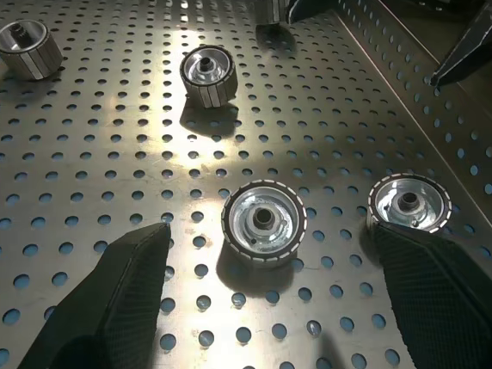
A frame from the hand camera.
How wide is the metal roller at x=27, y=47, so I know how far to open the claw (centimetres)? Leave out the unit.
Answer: 3.3
